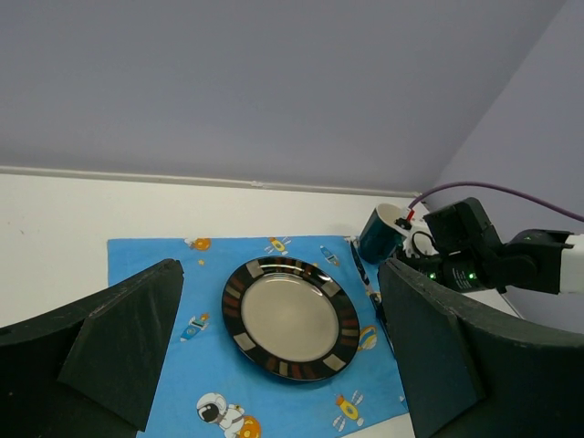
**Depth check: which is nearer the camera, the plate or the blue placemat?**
blue placemat

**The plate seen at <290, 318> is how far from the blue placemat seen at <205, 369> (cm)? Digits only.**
14.9

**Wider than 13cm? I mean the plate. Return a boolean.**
True

